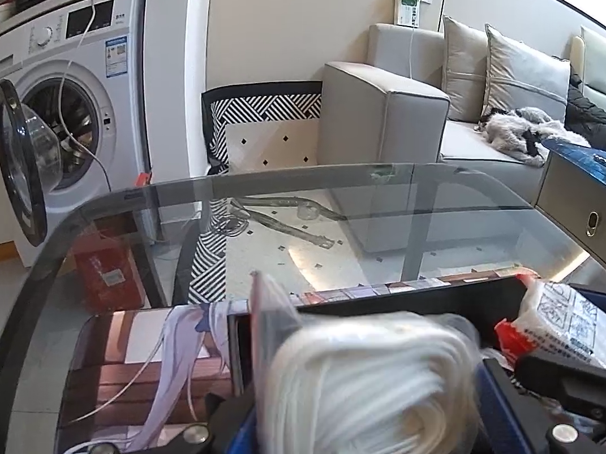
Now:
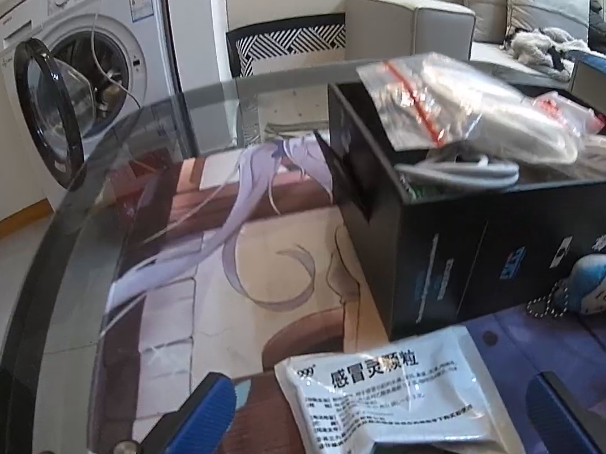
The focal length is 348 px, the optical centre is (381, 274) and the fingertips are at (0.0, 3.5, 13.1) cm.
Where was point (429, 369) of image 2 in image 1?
out of view
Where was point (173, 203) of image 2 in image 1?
[101, 377]
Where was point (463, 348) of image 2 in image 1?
out of view
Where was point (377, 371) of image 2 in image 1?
out of view
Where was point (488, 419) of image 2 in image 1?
out of view
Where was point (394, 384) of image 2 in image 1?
out of view
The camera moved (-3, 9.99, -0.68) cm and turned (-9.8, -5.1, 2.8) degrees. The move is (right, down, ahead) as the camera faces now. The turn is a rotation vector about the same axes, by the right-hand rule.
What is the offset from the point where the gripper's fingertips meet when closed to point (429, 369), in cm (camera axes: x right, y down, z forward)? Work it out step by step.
In image 1: out of view, so can't triangulate
Depth ≈ 13.3 cm
Right of the camera ≈ 1.9 cm
Down from the camera ≈ 3.8 cm
From the fingertips = (right, down, depth) − fingertips = (1.9, 3.8, 13.3) − (0.0, 3.5, 13.1) = (1.9, 0.3, 0.2) cm
Would closing now pinch that exact spot? yes
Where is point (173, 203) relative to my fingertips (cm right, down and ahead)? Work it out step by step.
In image 1: (101, 377)
Lens distortion: too large to triangulate
Depth ≈ 21.5 cm
Right of the camera ≈ -15.1 cm
Down from the camera ≈ -5.1 cm
From the fingertips = (right, down, depth) − fingertips = (-15.1, -5.1, 21.5) − (0.0, 3.5, 13.1) = (-15.1, -8.6, 8.4) cm
Would closing now pinch that exact spot? no
